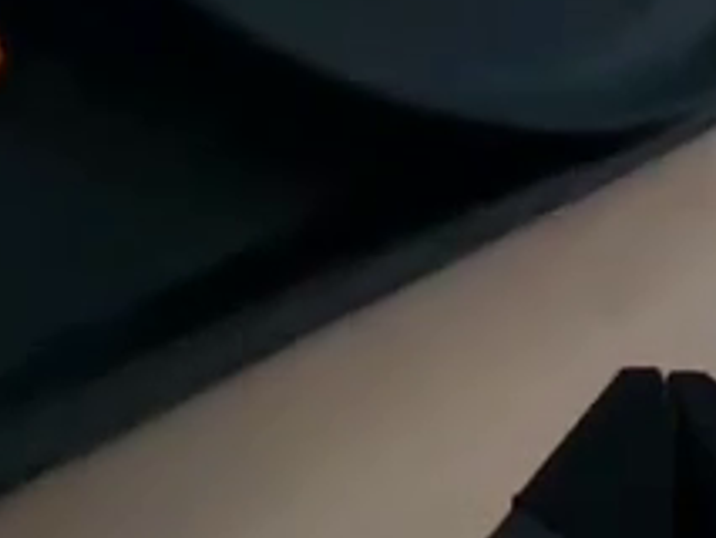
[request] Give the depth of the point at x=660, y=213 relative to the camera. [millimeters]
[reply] 290 millimeters.
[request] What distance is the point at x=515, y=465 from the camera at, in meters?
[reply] 0.247 meters.
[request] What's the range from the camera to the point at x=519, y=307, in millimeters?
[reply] 260 millimeters.
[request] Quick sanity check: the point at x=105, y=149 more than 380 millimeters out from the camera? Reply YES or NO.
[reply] NO.
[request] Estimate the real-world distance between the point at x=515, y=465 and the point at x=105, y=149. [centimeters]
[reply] 11.1 centimeters.
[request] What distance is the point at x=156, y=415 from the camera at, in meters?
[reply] 0.217 meters.
